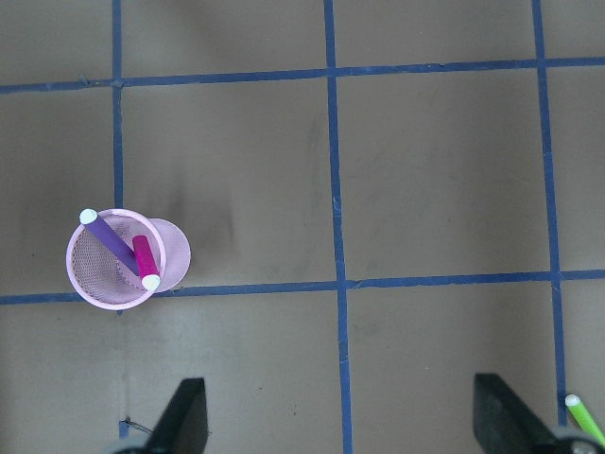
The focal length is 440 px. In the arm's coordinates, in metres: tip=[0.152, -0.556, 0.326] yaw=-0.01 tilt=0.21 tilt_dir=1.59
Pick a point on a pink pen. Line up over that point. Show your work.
Pink pen: pixel (145, 257)
Spot straight below the gripper: (319, 307)
Offset right in the image: about -0.160 m
Offset up in the image: about 0.055 m
Image right, in the arm's axes = (cos(yaw), sin(yaw)) = (cos(-0.01), sin(-0.01)) = (1.000, -0.010)
Image up, in the arm's axes = (-sin(yaw), cos(yaw)) = (0.010, 1.000)
Move = offset right * image right + offset up * image up = -0.160 * (1.000, -0.010) + 0.055 * (0.010, 1.000) = (-0.159, 0.057) m
Target = tip + move = (0.152, -0.556) + (-0.159, 0.057) = (-0.007, -0.499) m
Length of the move = sqrt((-0.159)^2 + 0.057^2) = 0.169 m
Lined up before moving (within 0.02 m)? 0.169 >= 0.02, so no
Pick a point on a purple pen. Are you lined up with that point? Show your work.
Purple pen: pixel (112, 241)
Spot straight below the gripper: (319, 307)
Offset right in the image: about -0.181 m
Offset up in the image: about 0.069 m
Image right, in the arm's axes = (cos(yaw), sin(yaw)) = (cos(-0.01), sin(-0.01)) = (1.000, -0.010)
Image up, in the arm's axes = (-sin(yaw), cos(yaw)) = (0.010, 1.000)
Move = offset right * image right + offset up * image up = -0.181 * (1.000, -0.010) + 0.069 * (0.010, 1.000) = (-0.180, 0.071) m
Target = tip + move = (0.152, -0.556) + (-0.180, 0.071) = (-0.028, -0.485) m
Length of the move = sqrt((-0.180)^2 + 0.071^2) = 0.193 m
Lined up (within 0.02 m)? 0.193 >= 0.02, so no
